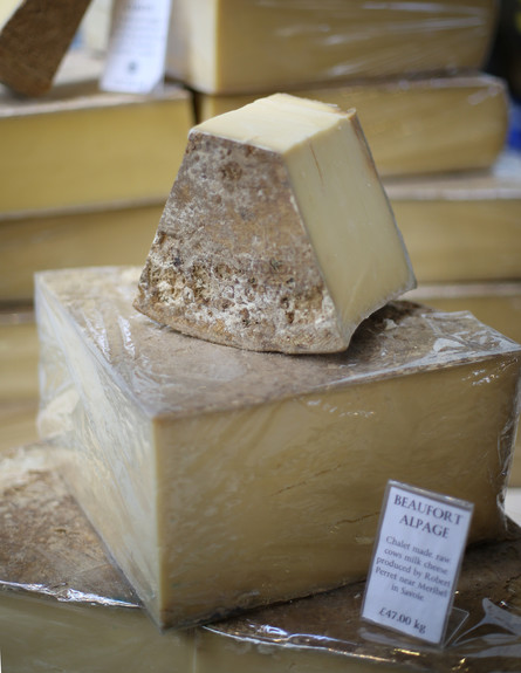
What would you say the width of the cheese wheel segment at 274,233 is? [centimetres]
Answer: 16.7 centimetres
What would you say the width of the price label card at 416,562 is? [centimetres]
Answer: 5.8 centimetres
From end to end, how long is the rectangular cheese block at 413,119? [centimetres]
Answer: 33.1 centimetres
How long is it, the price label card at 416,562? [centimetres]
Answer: 9.4 centimetres
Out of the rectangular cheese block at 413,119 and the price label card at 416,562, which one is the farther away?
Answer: the rectangular cheese block
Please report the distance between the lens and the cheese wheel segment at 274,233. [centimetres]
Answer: 87.7 centimetres
